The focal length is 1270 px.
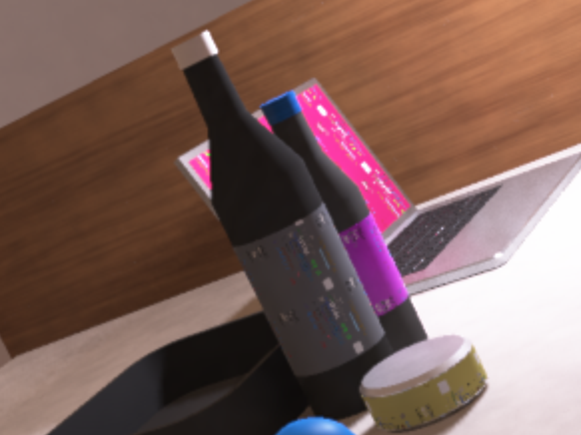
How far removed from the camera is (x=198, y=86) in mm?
933

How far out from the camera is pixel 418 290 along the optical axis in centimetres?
120.8

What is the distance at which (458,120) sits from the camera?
1.60 meters

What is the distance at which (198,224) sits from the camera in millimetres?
1786

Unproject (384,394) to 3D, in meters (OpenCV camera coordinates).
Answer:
(0.063, 0.119, 0.854)

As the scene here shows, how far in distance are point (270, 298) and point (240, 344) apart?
260 mm

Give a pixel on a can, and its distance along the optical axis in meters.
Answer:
(424, 384), 0.843 meters

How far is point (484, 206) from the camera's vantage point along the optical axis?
54.93 inches

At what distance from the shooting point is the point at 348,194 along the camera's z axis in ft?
3.34

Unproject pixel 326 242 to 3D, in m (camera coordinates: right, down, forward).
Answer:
(0.026, 0.018, 0.938)

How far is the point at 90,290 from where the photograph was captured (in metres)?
1.89

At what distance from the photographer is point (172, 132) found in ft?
5.76
